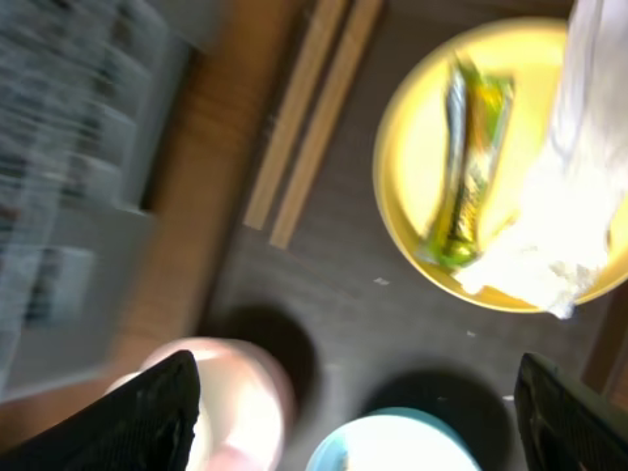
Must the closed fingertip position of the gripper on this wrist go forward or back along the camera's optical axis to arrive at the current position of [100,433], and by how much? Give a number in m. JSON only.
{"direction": "back", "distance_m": 0.028}

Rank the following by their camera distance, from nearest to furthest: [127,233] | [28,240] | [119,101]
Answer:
[28,240], [119,101], [127,233]

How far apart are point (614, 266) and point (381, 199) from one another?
0.154m

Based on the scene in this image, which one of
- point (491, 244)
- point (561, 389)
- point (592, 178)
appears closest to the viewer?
point (561, 389)

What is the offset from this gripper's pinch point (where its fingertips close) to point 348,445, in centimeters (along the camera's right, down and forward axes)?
(1.5, 10.7, 19.0)

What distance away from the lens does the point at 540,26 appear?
25.7cm

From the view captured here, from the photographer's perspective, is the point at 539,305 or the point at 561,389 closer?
the point at 561,389

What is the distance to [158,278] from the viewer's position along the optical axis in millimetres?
389

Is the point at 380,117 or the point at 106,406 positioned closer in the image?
the point at 106,406

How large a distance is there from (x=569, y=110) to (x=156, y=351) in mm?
372

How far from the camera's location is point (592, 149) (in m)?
0.243

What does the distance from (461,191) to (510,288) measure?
71 mm

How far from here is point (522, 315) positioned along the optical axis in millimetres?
276

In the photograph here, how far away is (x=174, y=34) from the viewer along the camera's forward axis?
33.9 centimetres

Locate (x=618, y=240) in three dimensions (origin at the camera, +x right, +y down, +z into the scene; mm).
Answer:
(190, 3, 248)

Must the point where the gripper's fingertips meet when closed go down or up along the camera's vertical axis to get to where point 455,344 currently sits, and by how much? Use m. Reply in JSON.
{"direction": "down", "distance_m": 0.043}

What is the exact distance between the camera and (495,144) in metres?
0.274

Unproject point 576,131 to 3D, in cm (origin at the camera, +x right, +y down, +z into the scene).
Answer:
(16.0, -6.4, 24.5)

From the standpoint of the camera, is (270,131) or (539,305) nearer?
(539,305)

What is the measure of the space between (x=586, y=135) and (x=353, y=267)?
0.178 meters

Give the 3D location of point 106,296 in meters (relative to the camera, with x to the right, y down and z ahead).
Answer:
(-0.175, 0.052, 0.377)

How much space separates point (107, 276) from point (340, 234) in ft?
0.659

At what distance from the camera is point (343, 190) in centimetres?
32.6

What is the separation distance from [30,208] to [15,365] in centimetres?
11.5

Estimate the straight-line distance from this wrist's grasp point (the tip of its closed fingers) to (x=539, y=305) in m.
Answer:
0.210

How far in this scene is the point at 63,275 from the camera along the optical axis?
336mm

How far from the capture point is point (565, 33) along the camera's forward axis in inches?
9.86
